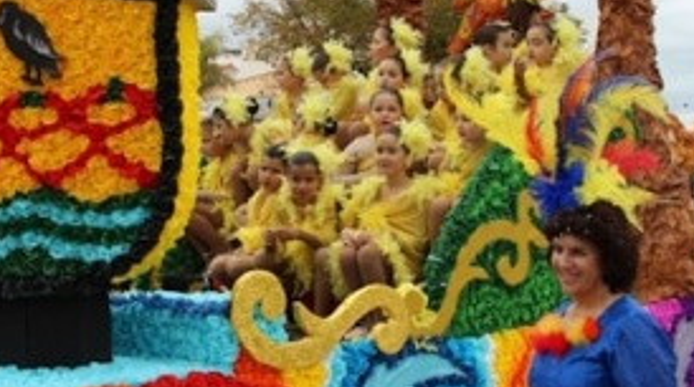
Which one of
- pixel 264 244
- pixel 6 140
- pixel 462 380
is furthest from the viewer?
pixel 264 244

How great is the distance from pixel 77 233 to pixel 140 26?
0.72m

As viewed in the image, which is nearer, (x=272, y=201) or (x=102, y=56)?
(x=102, y=56)

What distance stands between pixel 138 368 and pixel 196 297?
64cm

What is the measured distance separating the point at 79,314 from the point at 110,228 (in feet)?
1.17

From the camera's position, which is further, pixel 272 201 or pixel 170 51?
pixel 272 201

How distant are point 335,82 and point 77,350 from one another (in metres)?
3.95

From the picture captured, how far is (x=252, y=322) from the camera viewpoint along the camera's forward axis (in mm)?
4011

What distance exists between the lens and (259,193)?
21.1 feet

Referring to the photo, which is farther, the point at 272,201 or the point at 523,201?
the point at 272,201

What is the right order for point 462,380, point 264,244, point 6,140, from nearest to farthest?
point 6,140, point 462,380, point 264,244

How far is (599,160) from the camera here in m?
5.28

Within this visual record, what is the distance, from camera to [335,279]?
5502 millimetres

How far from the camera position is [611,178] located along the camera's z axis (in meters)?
5.20

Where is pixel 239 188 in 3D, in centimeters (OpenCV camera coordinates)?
(-63, -3, 724)

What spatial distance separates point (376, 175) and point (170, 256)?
4.77ft

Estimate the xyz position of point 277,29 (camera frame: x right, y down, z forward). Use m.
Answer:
(-1.51, -3.57, 26.72)

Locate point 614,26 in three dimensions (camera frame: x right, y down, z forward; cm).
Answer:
(199, -125, 919)

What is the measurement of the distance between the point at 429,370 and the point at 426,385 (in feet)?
0.19

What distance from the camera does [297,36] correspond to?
2633 cm

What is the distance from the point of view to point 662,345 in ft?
10.4

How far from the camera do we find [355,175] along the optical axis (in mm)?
6312

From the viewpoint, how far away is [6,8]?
13.0ft
